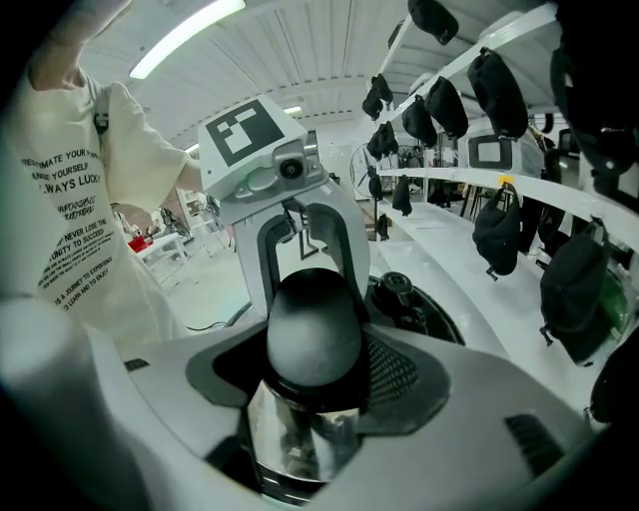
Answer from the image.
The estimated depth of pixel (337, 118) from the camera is 3.40 metres.
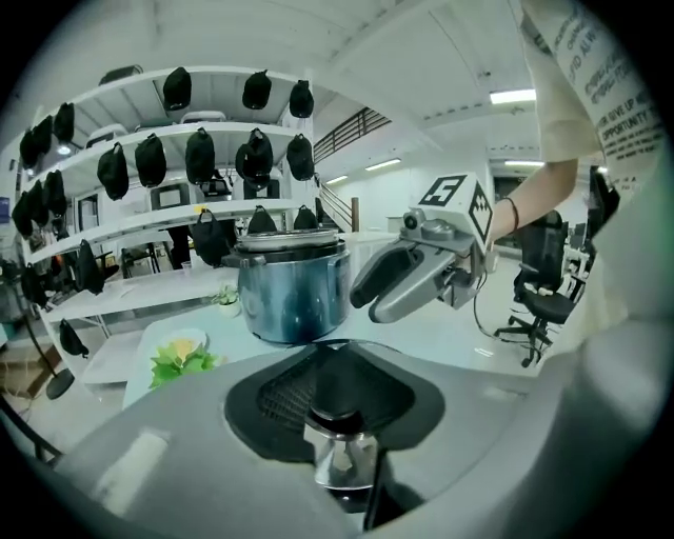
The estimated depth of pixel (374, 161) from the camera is 4.32 metres.
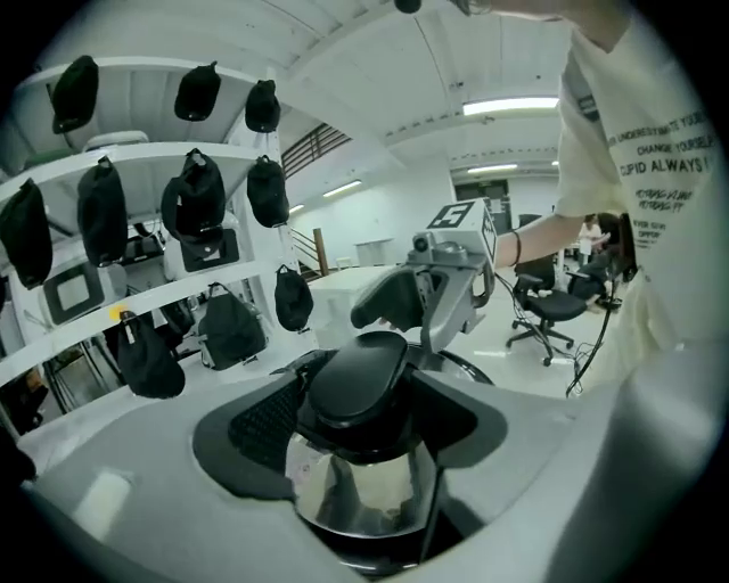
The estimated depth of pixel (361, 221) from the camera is 4.42 metres.
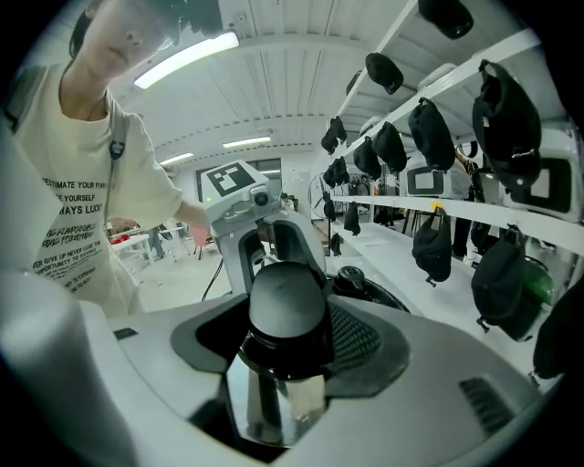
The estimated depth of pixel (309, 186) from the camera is 4.32 metres.
